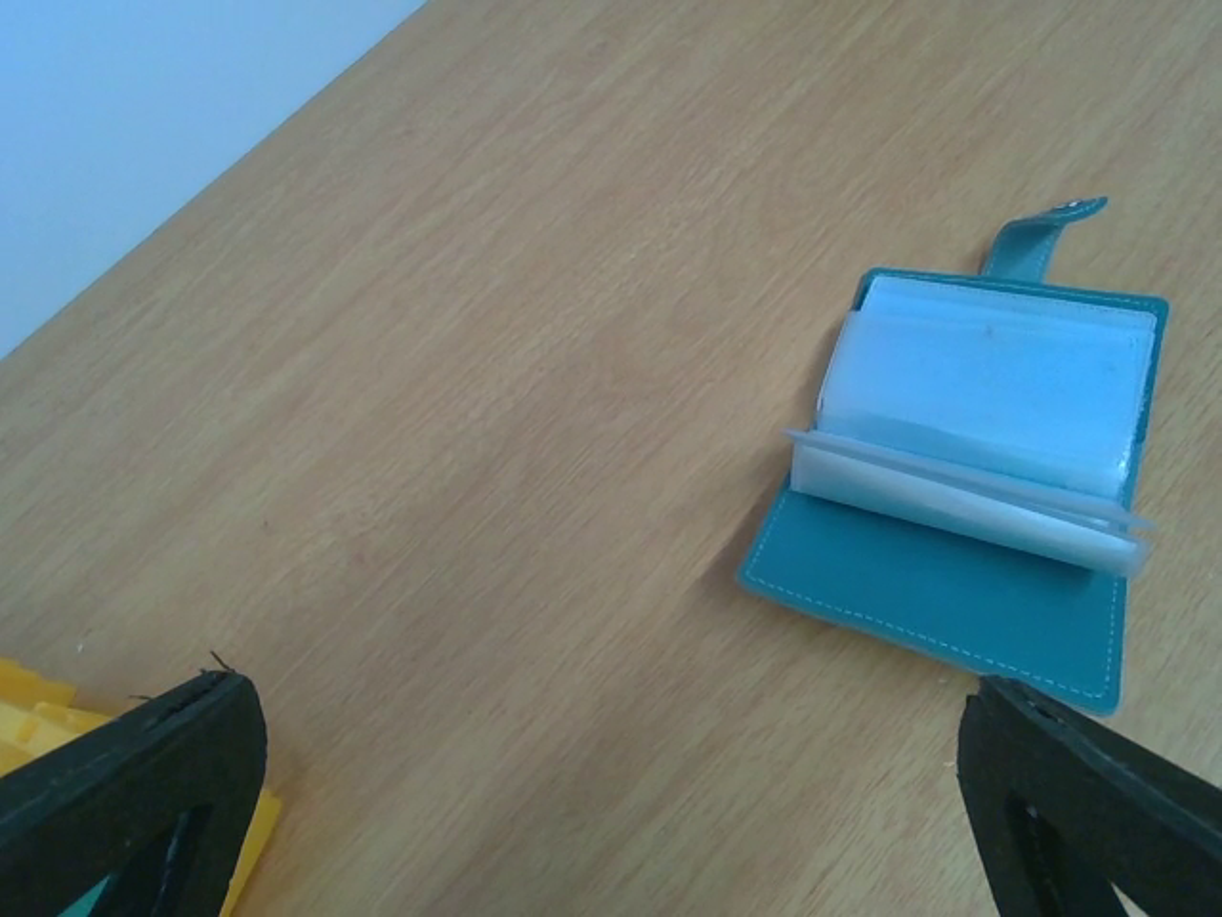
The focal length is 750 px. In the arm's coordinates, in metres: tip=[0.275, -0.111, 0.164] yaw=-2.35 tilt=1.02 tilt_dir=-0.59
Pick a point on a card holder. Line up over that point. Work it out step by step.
Card holder: pixel (999, 610)
Where the gripper would land: (759, 824)
Offset right in the picture ~ 0.075 m
Offset up in the picture ~ 0.052 m
Picture right, in the arm's axes = (cos(yaw), sin(yaw)) = (cos(-2.35), sin(-2.35)) = (-0.703, -0.711)
Picture up, in the arm's axes = (-sin(yaw), cos(yaw)) = (0.711, -0.703)
Move = offset right * picture right + offset up * picture up = 0.075 * (-0.703, -0.711) + 0.052 * (0.711, -0.703) = (-0.016, -0.090) m
Target = tip + move = (0.275, -0.111) + (-0.016, -0.090) = (0.259, -0.201) m
Distance to move = sqrt((-0.016)**2 + (-0.090)**2) = 0.091 m
Lined up already (within 0.02 m)? 0.091 >= 0.02, so no
